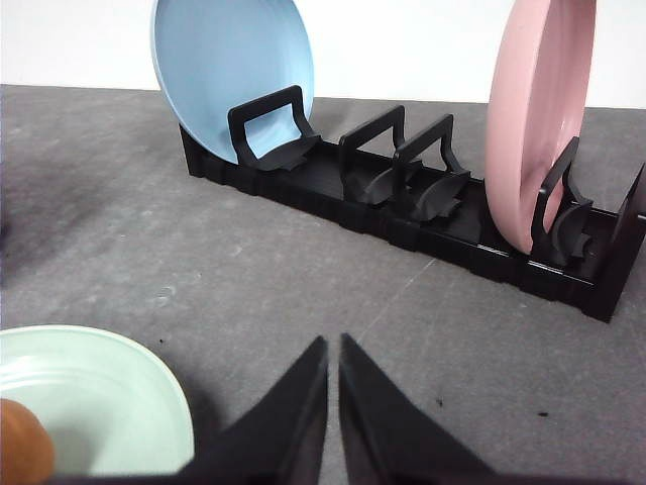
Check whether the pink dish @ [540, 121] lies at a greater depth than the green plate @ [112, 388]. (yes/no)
Yes.

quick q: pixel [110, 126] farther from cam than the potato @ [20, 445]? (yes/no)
Yes.

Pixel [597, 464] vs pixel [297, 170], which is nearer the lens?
Pixel [597, 464].

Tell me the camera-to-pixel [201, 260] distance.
About 35.5 cm.

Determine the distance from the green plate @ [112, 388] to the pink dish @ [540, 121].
About 34.9 cm.

